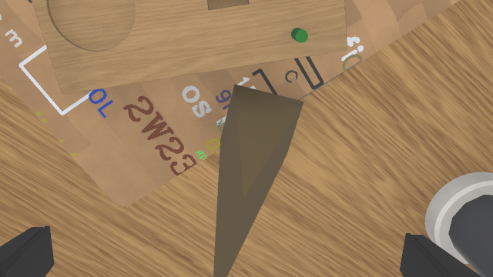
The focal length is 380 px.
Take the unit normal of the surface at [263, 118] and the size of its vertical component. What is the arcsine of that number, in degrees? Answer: 0
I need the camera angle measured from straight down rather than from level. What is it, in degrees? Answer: 20
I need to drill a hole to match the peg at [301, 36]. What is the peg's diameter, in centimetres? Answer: 0.8
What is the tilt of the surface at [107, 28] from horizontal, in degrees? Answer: 0
